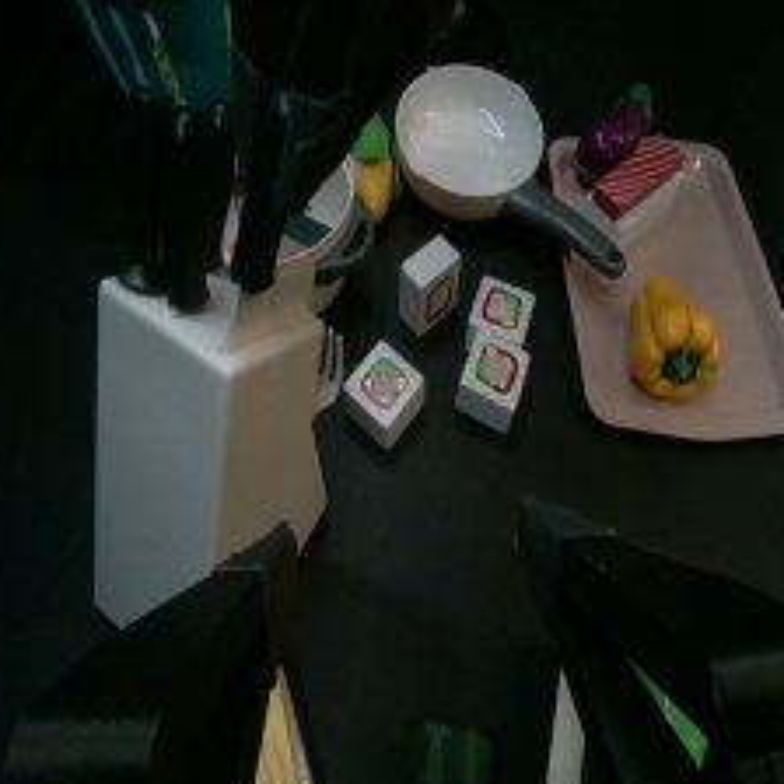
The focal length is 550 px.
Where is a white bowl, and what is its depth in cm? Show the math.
Location: (474, 134)
Endpoints: (397, 141), (544, 141)
Size in the image = 544 - 397 = 147 px
Real size ~ 11.6 cm
Depth = focal length * real size / size in the image = 550 * 11.6 / 147 = 43.4 cm
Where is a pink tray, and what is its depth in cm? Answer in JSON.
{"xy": [747, 351], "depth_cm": 38.0}
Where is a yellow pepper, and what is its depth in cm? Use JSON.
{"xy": [673, 337], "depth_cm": 32.6}
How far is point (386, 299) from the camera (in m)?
0.386
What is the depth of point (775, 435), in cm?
34.0
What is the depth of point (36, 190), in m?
0.425
